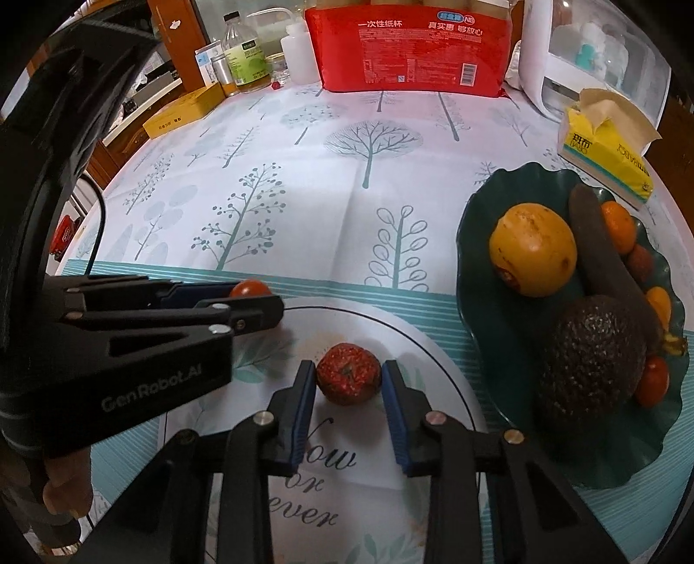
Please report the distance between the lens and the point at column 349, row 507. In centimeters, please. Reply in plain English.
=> The camera is 10 centimetres from the point at column 349, row 507.
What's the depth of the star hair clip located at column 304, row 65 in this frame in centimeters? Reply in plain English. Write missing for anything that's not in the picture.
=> missing
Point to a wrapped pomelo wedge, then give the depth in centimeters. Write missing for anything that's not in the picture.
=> missing
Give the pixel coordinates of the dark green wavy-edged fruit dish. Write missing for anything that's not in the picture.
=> column 486, row 204
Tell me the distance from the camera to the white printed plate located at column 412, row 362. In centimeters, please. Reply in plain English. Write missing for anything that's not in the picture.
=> The depth is 13 centimetres.
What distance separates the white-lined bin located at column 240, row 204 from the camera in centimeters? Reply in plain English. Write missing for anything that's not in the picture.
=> missing
